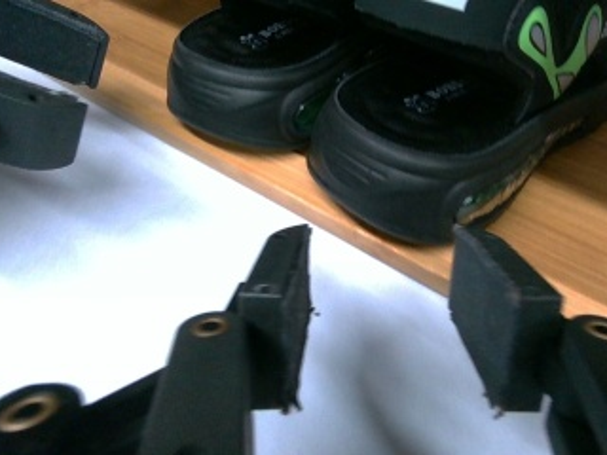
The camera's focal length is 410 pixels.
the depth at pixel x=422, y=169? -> around 11.8 cm
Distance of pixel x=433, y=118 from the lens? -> around 13.2 cm
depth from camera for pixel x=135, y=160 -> around 18.3 cm
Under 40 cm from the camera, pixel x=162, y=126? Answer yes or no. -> yes
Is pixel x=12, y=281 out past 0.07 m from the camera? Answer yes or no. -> yes
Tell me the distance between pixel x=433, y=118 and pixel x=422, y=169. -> around 2.5 cm
